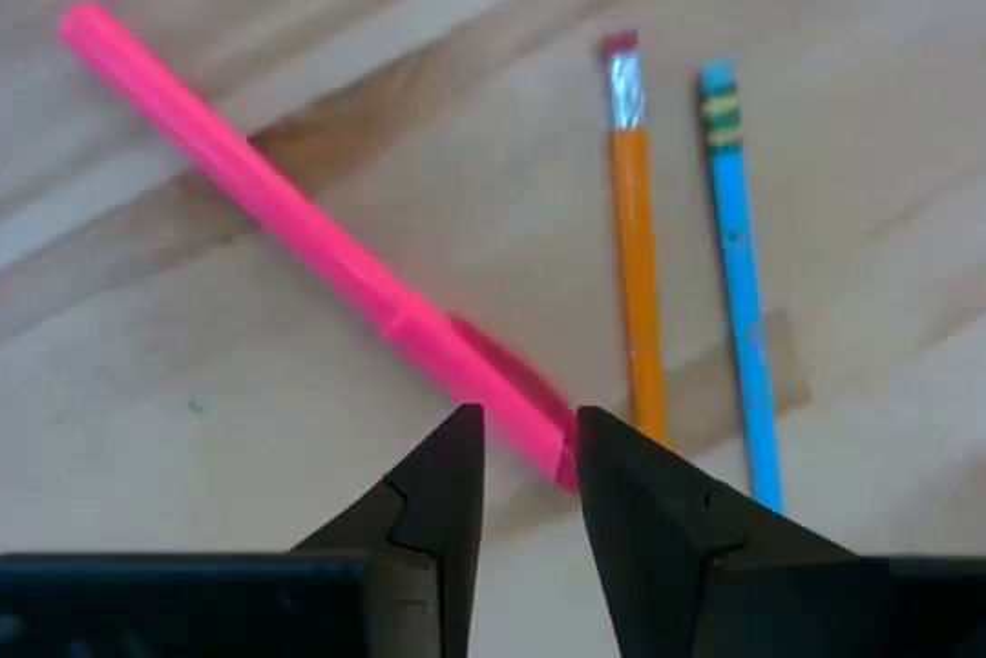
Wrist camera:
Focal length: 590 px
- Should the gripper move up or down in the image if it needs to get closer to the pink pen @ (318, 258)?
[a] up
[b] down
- a
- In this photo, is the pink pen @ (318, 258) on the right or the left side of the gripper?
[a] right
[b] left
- b
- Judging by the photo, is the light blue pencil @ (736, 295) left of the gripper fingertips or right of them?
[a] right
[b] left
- a
